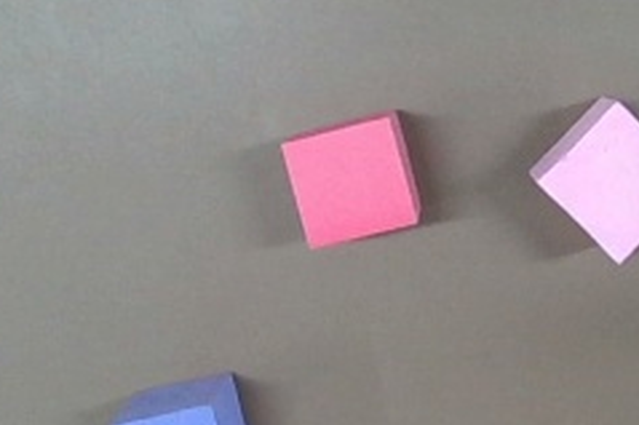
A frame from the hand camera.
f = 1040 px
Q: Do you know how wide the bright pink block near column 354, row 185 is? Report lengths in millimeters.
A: It's about 63 mm across.
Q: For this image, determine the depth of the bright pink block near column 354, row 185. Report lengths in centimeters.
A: Close to 55.6 cm.
